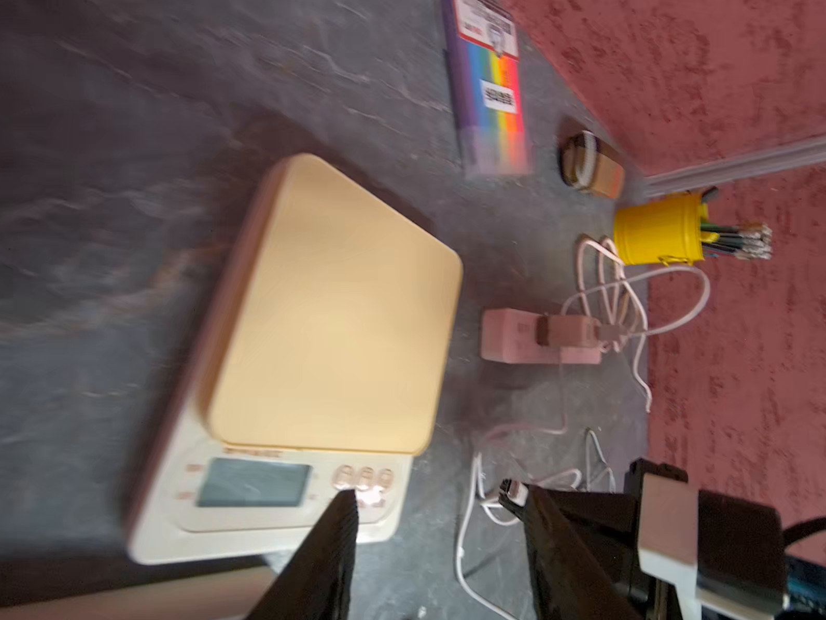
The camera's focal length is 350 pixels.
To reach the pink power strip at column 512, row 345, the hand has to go right.
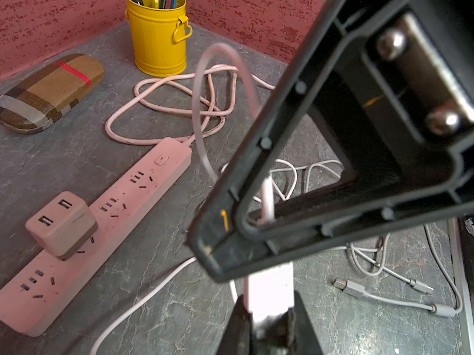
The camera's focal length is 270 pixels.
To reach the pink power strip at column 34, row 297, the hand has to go left.
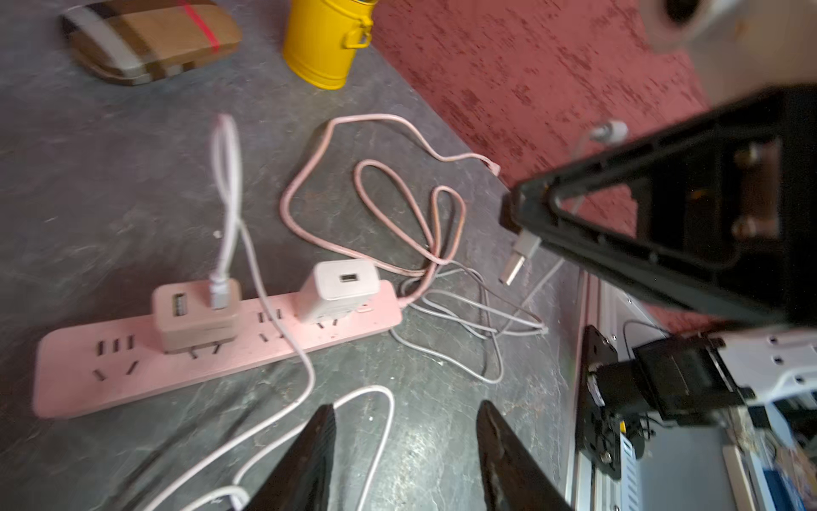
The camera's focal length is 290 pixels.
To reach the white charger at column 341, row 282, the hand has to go left.
